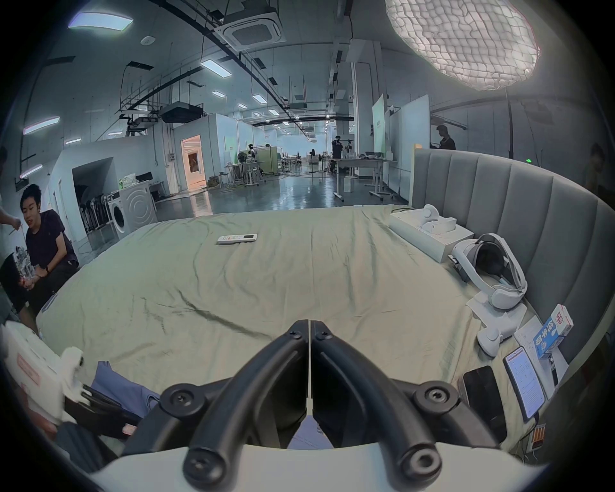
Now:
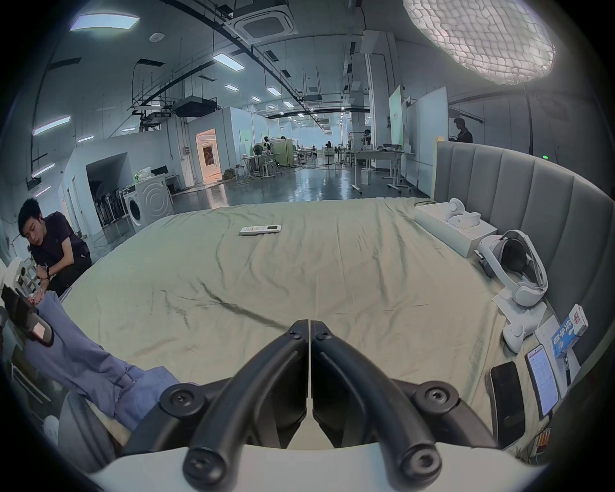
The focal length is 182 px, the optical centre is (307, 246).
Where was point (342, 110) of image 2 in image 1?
[327, 118]
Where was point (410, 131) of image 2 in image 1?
[393, 138]
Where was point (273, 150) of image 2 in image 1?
[257, 158]
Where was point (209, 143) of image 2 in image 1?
[194, 150]
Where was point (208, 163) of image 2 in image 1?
[192, 170]
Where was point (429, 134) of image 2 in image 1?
[410, 141]
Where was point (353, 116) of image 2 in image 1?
[337, 124]
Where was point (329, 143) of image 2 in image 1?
[313, 151]
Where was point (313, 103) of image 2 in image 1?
[298, 111]
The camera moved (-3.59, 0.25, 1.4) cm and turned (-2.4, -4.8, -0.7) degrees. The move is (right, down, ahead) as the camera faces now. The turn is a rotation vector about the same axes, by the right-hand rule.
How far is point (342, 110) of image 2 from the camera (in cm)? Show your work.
In image 1: (327, 118)
Lens distortion: too large to triangulate
Estimated depth ≈ 549.1 cm
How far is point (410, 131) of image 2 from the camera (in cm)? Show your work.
In image 1: (393, 138)
Lens distortion: too large to triangulate
Estimated depth ≈ 296.4 cm
